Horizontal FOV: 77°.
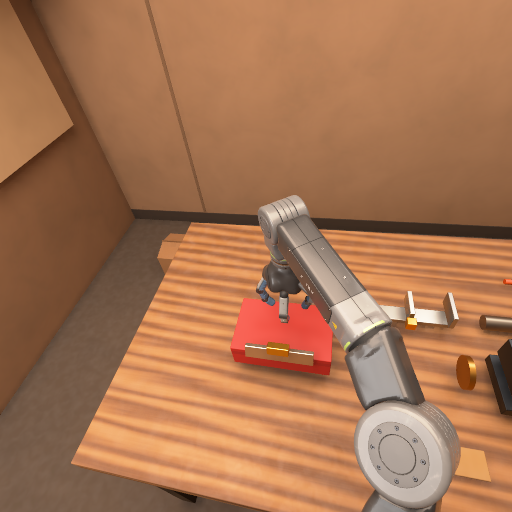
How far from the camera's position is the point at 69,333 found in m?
1.984

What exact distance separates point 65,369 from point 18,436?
0.352m

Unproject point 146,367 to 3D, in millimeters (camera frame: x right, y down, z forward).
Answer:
(-302, 307, 886)

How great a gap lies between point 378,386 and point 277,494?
0.449m

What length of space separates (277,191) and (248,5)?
3.434 ft

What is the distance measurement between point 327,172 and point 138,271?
57.63 inches

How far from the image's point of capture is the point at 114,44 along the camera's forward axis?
68.74 inches

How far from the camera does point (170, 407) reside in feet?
2.641

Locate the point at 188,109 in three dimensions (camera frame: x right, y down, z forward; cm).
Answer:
(-40.5, -88.0, 193.2)

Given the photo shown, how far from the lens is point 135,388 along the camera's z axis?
33.40 inches

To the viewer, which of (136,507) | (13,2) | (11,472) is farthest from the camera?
(13,2)

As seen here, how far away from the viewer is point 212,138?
6.695 ft

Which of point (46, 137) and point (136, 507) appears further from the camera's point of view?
point (46, 137)

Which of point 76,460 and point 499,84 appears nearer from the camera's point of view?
point 76,460

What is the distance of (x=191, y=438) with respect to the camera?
2.465 ft

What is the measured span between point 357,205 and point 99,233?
1827 mm

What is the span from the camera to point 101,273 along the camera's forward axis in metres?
2.314

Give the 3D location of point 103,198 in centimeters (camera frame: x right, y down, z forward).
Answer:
(-110.0, -41.5, 232.1)

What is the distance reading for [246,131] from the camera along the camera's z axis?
1.961 m

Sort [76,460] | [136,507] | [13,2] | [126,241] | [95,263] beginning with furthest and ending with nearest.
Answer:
[126,241] → [95,263] → [13,2] → [136,507] → [76,460]

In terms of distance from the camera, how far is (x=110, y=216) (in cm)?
241.0

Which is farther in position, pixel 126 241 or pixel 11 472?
pixel 126 241

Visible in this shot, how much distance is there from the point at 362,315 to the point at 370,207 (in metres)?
1.920
